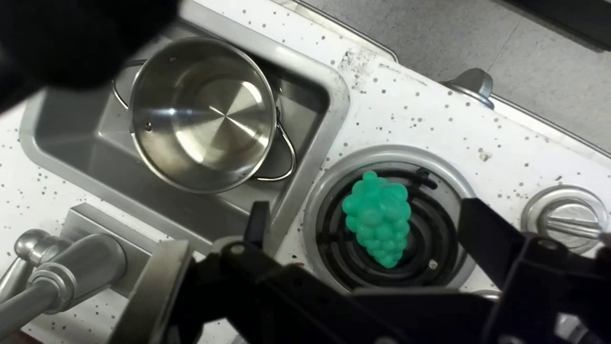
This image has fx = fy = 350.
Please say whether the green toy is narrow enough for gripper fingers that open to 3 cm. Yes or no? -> No.
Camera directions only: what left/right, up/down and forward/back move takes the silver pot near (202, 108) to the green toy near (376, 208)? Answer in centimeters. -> 14.7 right, 8.7 down, 13.2 back
